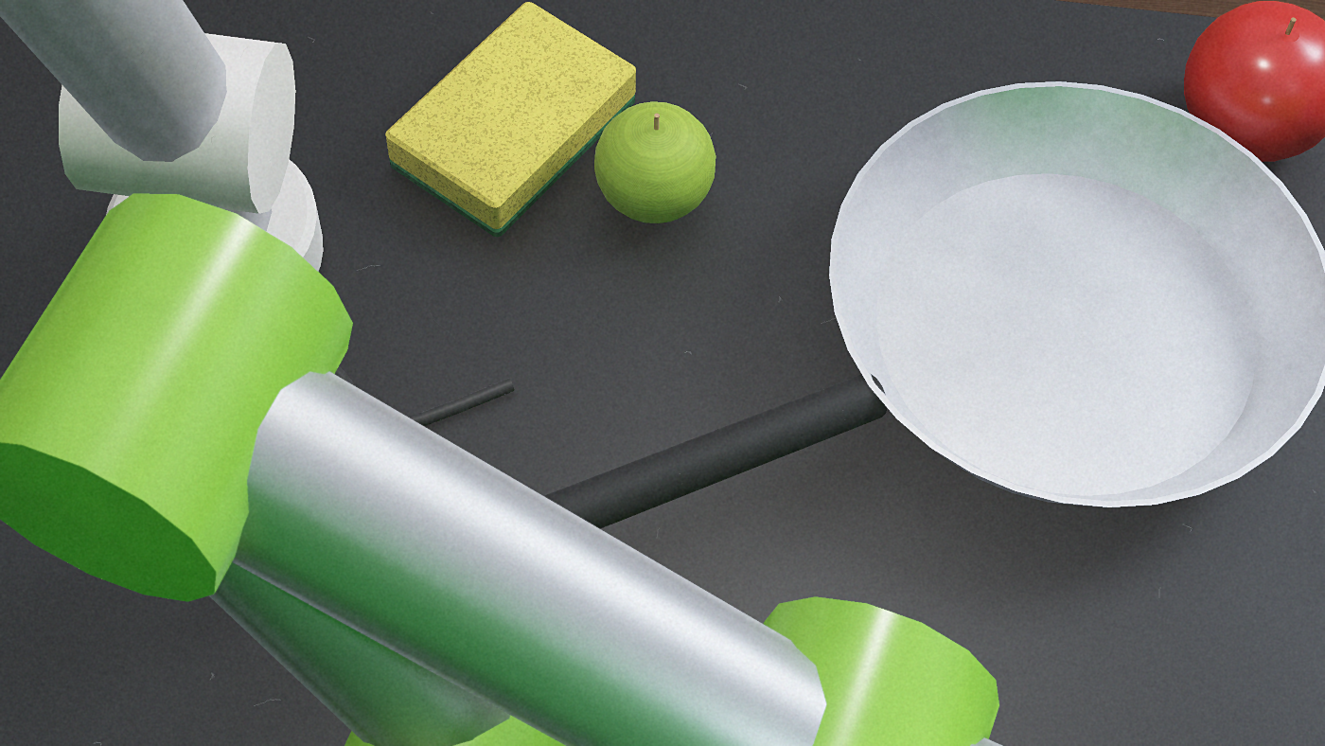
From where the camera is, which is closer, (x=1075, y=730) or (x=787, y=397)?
(x=1075, y=730)

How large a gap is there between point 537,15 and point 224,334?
0.538 metres

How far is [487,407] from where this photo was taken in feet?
3.188

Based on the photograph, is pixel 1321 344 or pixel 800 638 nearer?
pixel 800 638

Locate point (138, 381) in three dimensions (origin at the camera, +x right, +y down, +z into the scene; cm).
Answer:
(-13.9, 0.2, 53.9)

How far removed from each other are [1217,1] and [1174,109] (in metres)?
1.361

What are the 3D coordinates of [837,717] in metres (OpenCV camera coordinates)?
(0.052, 0.103, 0.608)

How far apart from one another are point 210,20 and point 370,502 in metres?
0.590

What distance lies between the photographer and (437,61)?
1.079 meters

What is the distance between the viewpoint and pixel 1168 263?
1.020m

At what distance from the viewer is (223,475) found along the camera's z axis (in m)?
0.548

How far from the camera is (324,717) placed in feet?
2.919

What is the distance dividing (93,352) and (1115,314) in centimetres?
59.4

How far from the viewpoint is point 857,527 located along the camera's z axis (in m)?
0.944

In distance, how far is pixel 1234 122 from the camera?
1.014 m

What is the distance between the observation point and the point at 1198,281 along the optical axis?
39.94 inches

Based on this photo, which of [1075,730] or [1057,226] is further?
[1057,226]

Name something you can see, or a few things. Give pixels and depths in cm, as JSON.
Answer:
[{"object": "pan", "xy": [1050, 308], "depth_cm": 100.4}]
